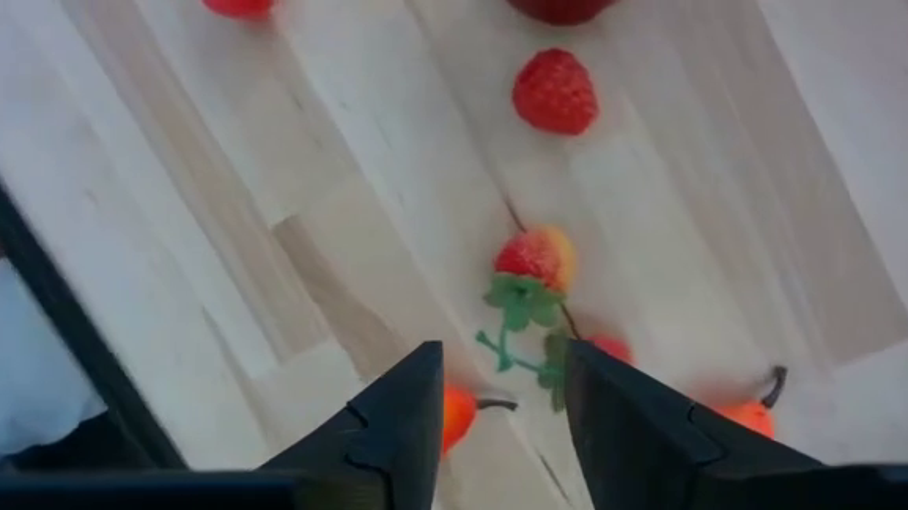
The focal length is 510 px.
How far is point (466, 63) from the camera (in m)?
0.169
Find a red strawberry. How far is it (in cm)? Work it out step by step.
Pixel: (554, 99)
Edges: (526, 65), (587, 126)
Apparent size = sqrt((587 - 526)^2 + (126 - 65)^2) = 86 px
Real size: about 2.6 cm
Distance from the camera = focal length * real size / apparent size = 510 * 2.6 / 86 = 15.4 cm
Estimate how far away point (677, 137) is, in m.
0.162
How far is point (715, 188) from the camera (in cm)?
16.3
